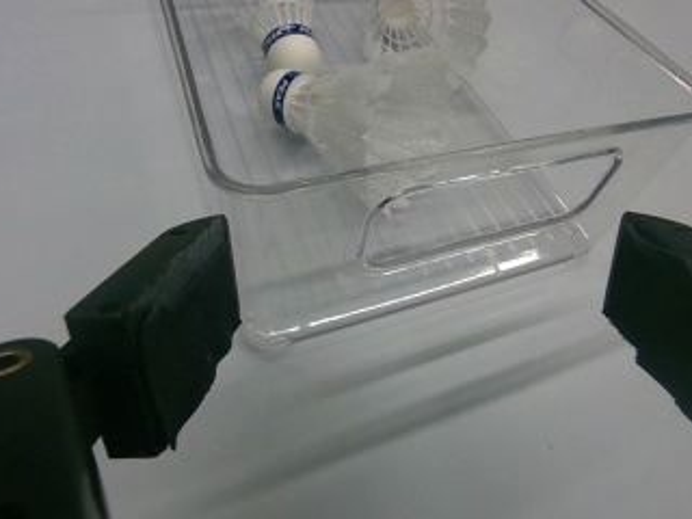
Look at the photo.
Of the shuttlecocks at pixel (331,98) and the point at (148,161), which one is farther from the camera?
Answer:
the point at (148,161)
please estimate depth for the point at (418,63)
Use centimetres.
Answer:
17.5 cm
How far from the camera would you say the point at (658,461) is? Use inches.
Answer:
5.7 in
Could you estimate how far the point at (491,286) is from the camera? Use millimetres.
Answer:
182 mm
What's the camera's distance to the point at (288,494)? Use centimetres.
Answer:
13.2 cm
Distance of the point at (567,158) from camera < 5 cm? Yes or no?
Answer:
no
